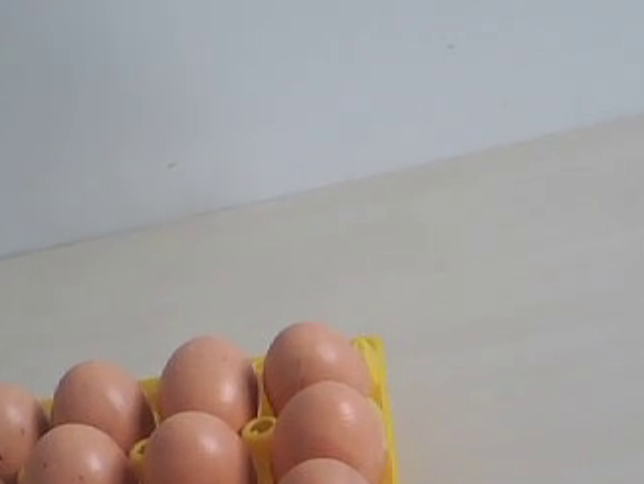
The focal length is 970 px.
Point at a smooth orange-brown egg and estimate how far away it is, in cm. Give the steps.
Pixel: (199, 463)
Edge pixels: (147, 444), (254, 479)
Apparent size = √((254 − 147)² + (479 − 444)²) = 113 px
Physical size ≈ 4.2 cm
Depth = focal length × physical size ÷ apparent size = 970 × 4.2 ÷ 113 = 36.1 cm
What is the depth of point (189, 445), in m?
0.35
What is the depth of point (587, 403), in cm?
43.2
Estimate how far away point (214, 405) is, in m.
0.39
